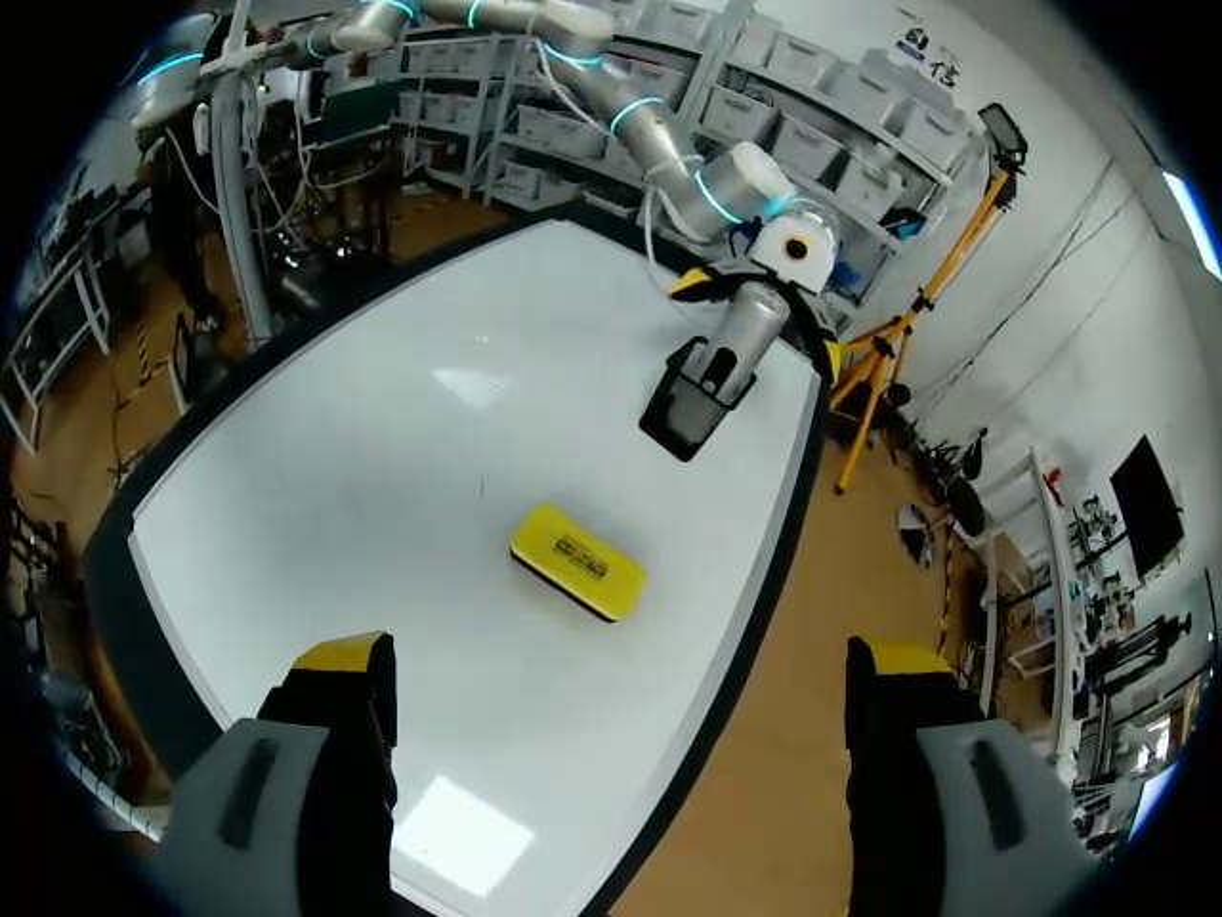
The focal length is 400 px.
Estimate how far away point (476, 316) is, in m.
0.47
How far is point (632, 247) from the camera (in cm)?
68.6
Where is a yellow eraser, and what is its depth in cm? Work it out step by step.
Location: (600, 577)
Endpoints: (520, 523), (637, 602)
Size in pixels = sqrt((637 - 520)**2 + (602 - 523)**2) = 141 px
Real size ~ 11.2 cm
Distance = focal length * real size / size in pixels = 400 * 11.2 / 141 = 31.8 cm
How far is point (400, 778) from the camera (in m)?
0.20
